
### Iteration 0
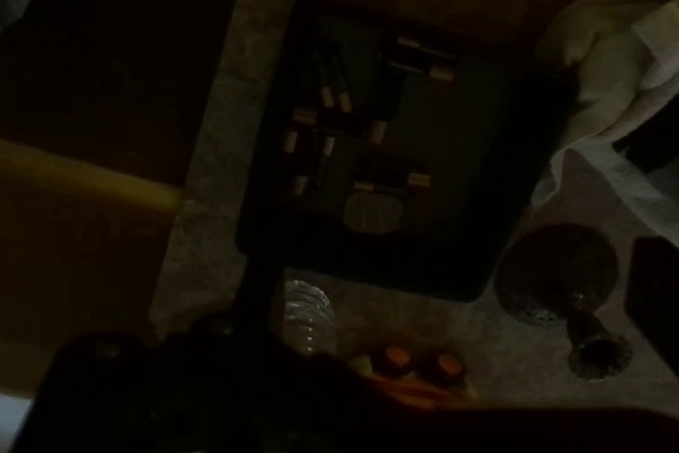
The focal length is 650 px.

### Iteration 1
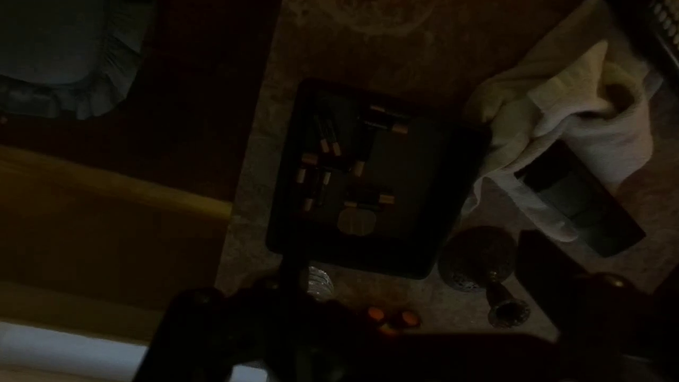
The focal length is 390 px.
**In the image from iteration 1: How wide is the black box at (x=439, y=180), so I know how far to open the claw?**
17.6 cm

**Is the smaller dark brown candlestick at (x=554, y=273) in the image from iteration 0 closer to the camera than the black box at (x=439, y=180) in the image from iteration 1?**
Nope

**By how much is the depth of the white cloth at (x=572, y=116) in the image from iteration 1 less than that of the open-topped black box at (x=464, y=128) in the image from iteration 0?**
11.1 cm

